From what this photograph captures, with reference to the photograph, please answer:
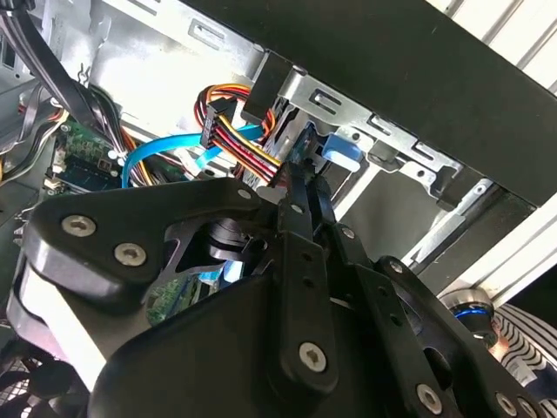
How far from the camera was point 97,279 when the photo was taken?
0.213ft

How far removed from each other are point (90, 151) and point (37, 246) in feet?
0.886

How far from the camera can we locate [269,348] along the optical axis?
6.7cm

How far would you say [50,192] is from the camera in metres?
0.322

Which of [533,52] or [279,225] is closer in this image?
[279,225]

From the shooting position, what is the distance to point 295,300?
7.5cm

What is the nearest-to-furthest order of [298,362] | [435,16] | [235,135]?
[298,362] → [435,16] → [235,135]

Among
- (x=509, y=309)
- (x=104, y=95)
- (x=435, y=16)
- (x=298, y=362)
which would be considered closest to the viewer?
(x=298, y=362)

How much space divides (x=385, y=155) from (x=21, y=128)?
229mm

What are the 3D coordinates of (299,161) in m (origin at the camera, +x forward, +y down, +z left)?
(0.159, -0.021, -0.011)

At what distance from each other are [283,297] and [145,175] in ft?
0.682

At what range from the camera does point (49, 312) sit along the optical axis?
68 mm

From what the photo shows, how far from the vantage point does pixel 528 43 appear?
0.892 ft

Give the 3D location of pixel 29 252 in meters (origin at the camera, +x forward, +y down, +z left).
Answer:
(0.067, 0.009, 0.049)

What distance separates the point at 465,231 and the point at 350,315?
9.3 centimetres

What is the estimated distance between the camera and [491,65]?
0.115 metres

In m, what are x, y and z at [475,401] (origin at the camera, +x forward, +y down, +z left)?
(0.079, 0.045, -0.046)

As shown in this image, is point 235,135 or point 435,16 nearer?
point 435,16

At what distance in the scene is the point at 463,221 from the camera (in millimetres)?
155

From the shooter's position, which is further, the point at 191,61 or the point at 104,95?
the point at 191,61

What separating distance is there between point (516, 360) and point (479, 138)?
1.835 feet

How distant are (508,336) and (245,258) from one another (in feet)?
2.006

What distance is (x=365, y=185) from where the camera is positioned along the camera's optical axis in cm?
16.2
